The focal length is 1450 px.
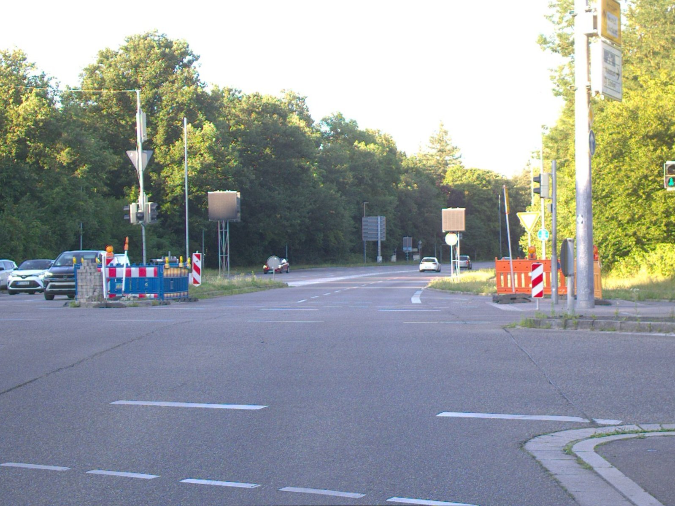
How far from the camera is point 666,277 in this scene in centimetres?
5196

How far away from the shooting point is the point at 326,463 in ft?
31.5

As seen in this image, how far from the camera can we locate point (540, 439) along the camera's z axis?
35.3 feet

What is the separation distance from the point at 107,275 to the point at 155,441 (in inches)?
1057

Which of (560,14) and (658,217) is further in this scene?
(560,14)

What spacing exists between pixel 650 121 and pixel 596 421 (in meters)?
50.3

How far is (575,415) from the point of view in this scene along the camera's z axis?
11.9 metres

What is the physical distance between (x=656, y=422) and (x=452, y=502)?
12.4 ft

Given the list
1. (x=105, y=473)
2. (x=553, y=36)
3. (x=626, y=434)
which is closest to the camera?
(x=105, y=473)

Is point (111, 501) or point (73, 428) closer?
point (111, 501)

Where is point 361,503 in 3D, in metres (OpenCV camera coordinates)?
(0.14, 1.41, 8.23)

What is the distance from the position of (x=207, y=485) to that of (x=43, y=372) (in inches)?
314

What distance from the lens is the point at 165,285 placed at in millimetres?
42362

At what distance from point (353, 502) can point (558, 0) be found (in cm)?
7407

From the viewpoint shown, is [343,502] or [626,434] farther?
[626,434]

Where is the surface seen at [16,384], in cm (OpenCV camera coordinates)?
(-335, 136, 1514)

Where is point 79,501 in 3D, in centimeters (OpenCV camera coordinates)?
(-147, 141, 826)

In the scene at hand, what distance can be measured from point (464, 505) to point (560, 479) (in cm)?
111

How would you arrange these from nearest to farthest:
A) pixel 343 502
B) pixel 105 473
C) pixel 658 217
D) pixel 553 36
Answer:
pixel 343 502
pixel 105 473
pixel 658 217
pixel 553 36

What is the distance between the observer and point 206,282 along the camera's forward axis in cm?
4861

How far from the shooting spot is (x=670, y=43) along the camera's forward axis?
74.7 m

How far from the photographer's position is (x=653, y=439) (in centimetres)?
1067

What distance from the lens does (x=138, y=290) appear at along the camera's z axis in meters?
41.7
